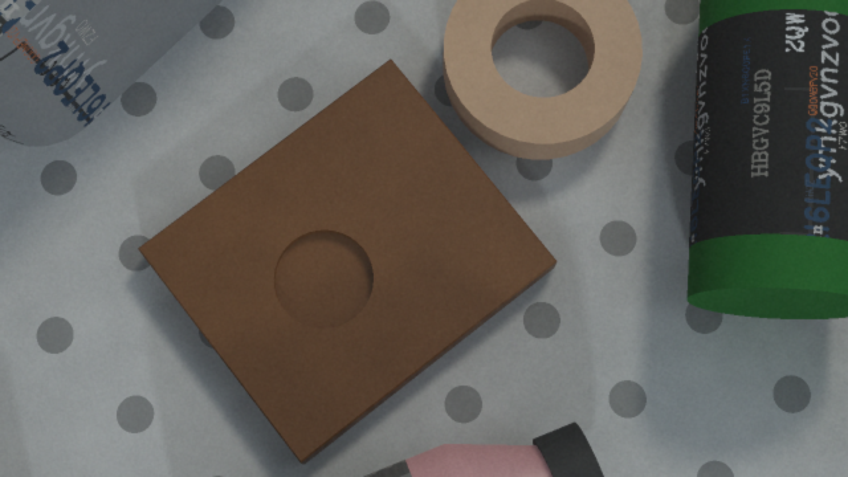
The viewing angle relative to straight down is 11 deg.
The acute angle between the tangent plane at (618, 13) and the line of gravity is 90 deg.
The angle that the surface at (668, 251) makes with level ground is 0 deg.
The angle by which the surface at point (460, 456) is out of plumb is 32 deg.
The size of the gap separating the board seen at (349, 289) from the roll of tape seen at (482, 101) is 7 millimeters.
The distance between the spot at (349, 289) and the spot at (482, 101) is 71 millimeters.
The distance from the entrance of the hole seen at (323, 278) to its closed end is 3 millimeters.
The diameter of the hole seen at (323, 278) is 30 millimeters.
